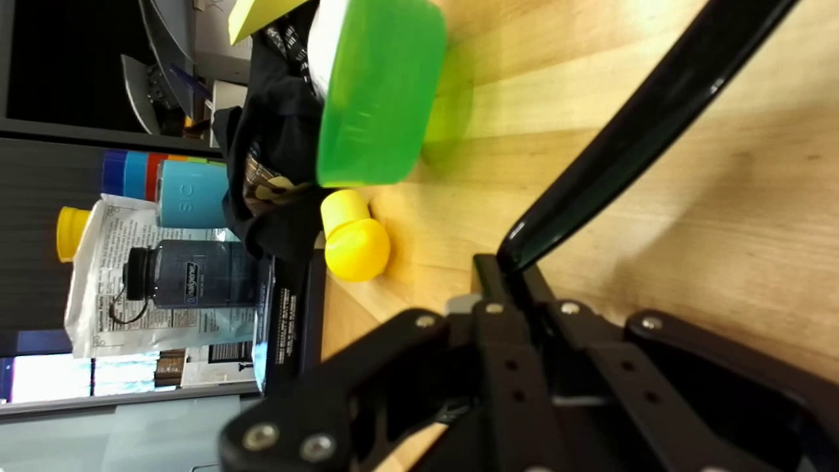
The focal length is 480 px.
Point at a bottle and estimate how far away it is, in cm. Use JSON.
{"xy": [187, 274], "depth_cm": 58.9}
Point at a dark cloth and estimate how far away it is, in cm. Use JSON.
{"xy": [269, 130], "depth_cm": 45.2}
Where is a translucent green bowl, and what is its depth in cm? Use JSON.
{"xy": [391, 43], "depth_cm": 21.8}
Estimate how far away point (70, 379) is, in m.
4.115
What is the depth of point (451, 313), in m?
0.135
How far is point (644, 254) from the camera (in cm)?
15.2
